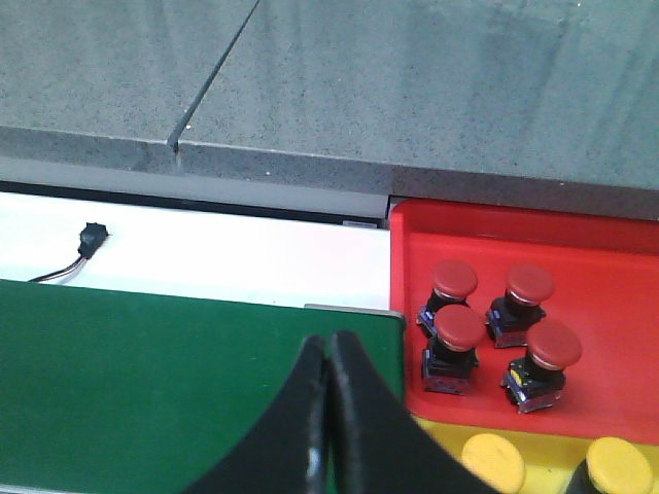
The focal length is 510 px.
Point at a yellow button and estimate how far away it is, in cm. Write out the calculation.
Pixel: (619, 468)
Endpoints: (587, 465), (649, 465)
Apparent size = 649 - 587 = 62 px
Real size ~ 3.7 cm
Distance from the camera = focal length * real size / apparent size = 510 * 3.7 / 62 = 30.4 cm
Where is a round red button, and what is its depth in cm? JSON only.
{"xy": [460, 326], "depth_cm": 37.4}
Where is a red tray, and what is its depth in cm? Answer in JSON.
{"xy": [602, 259], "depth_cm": 53.9}
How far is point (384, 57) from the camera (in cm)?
66.8
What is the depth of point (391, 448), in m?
0.070
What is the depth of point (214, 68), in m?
0.623
